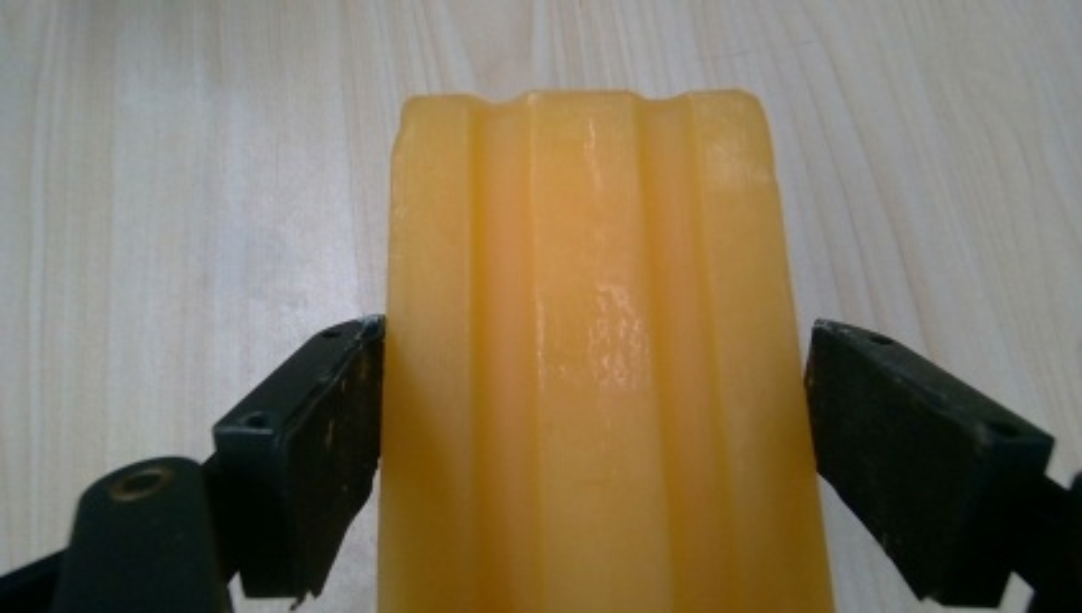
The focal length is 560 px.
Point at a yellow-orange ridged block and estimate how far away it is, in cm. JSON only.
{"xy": [598, 481], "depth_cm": 7.4}
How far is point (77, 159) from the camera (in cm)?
19.6
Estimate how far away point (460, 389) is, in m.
0.079
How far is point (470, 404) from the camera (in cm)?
7.8
